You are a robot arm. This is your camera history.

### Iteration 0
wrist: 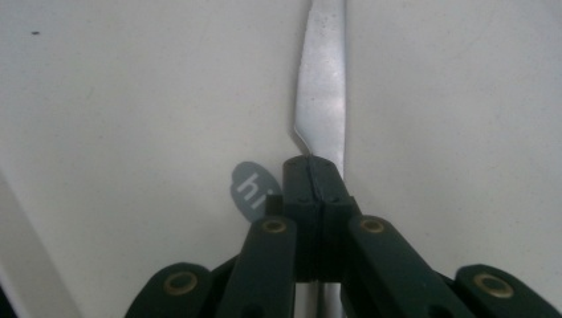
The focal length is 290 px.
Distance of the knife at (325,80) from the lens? 4.8 inches
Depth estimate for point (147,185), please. 4.4 inches

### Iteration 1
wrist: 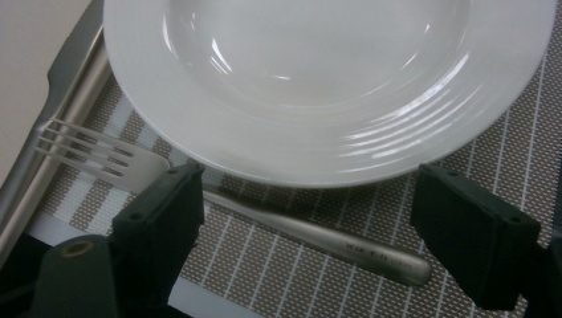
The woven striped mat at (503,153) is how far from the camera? 5.4 inches
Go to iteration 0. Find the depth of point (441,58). 5.0 inches
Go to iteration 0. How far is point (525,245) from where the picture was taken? 4.7 inches
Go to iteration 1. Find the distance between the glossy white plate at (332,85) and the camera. 5.9 inches
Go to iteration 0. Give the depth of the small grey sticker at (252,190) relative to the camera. 4.5 inches
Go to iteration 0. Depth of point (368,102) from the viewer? 4.8 inches
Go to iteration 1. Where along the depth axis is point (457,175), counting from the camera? 3.3 inches
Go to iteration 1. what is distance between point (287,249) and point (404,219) 2.3 inches
